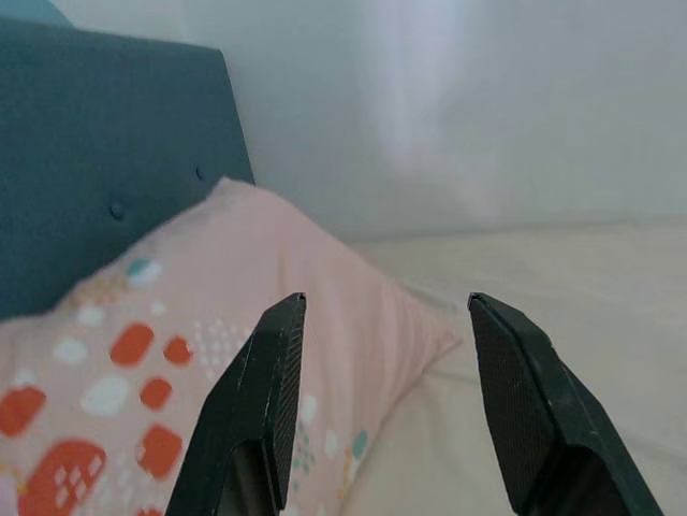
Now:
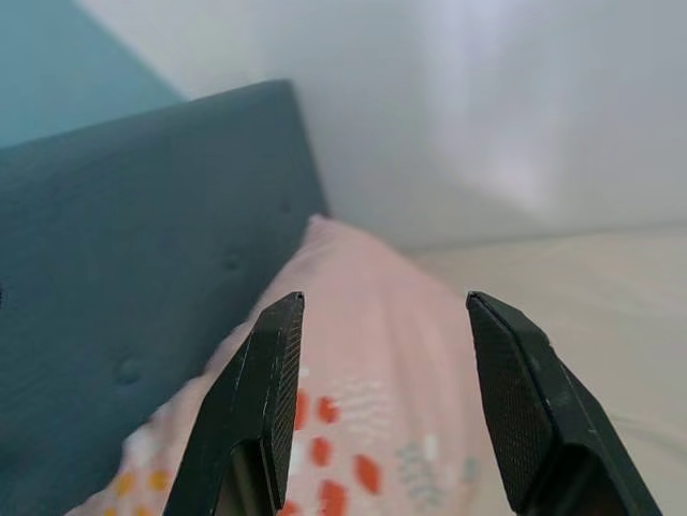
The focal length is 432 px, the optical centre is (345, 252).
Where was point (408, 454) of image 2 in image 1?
hidden
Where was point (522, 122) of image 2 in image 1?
[456, 109]
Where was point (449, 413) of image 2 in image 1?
[337, 375]
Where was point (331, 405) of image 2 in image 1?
[184, 347]
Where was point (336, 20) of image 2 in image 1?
out of view
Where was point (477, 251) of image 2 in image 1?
[408, 241]
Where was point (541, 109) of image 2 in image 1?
[475, 97]
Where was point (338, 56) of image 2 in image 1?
[273, 29]
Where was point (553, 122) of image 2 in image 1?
[487, 111]
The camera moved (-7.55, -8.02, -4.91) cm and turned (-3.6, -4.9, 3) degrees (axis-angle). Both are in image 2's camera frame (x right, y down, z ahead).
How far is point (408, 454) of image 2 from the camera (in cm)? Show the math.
In image 1: hidden, so can't triangulate
Depth ≈ 39.2 cm
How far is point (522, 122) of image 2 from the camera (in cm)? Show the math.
In image 1: (456, 109)
Lens distortion: small
Without the rotation = (456, 109) rotated by (3.6, 4.9, -3) degrees = (491, 67)
Shift in y = 67 − 122 = -55 px
Pixels from centre = 67 − 252 = -185 px
Depth = (focal length × move down − pixels from centre × move ahead) ÷ shift = (432 × (-8.02) − (-185) × (-4.91)) ÷ (-55) = (-3464.64 − 908.35) ÷ (-55) = -4372.99 ÷ (-55) = 79.5 cm
